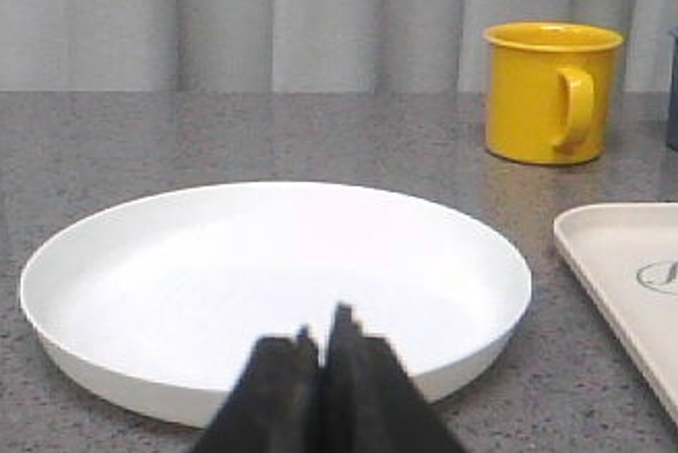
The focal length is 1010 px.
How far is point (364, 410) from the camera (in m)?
0.10
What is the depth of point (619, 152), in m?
0.59
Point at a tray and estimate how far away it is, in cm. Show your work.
Pixel: (151, 296)
Opposite edges: (32, 325), (527, 269)
Size in pixels = sqrt((527 - 32)**2 + (325 - 269)**2) = 498 px
Physical size ~ 17.9 cm
Distance from the camera = focal length * physical size / size in pixels = 1010 * 17.9 / 498 = 36.3 cm
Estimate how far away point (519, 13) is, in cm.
72.4
